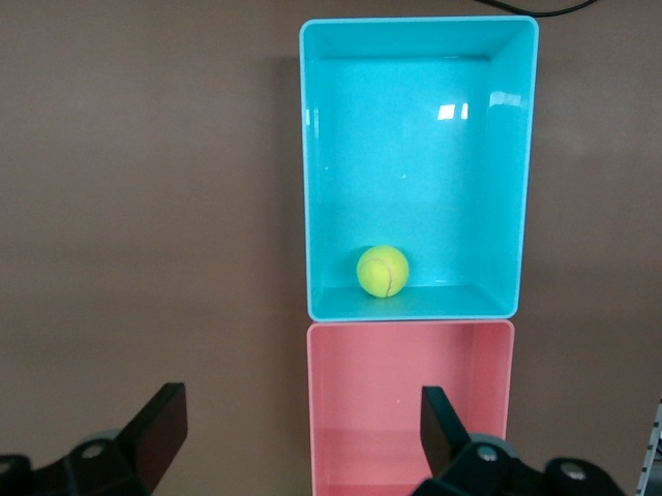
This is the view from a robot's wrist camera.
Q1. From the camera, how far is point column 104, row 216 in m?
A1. 0.537

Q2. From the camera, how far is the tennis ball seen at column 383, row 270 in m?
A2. 0.491

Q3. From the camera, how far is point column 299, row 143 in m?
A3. 0.519

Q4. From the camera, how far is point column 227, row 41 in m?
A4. 0.494

